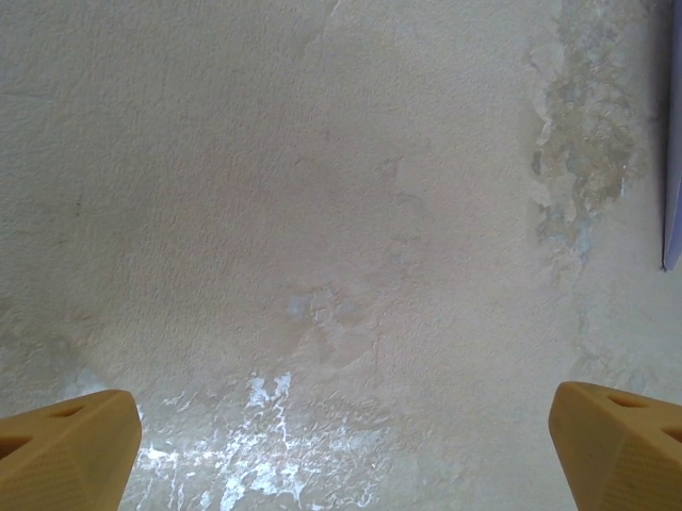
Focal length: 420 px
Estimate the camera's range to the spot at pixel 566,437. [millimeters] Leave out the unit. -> 88
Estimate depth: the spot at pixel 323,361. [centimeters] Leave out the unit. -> 15.2
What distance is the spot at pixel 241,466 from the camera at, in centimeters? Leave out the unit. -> 14.0
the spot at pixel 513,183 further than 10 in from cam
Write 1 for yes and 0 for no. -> 0
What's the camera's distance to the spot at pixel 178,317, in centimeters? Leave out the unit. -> 12.8
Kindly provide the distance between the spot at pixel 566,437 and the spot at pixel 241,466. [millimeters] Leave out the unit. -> 103
